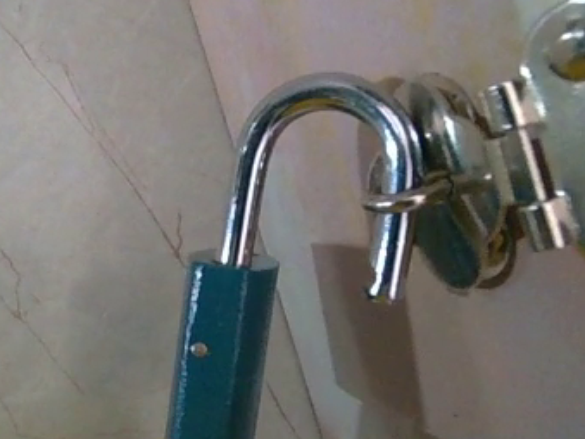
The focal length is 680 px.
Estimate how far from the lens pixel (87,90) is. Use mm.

114 millimetres

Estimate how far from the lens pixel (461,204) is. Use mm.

68 millimetres

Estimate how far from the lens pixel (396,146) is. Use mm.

68 millimetres

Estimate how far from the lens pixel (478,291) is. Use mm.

76 millimetres

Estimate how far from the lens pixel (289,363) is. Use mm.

126 millimetres

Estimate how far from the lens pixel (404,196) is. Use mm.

68 millimetres

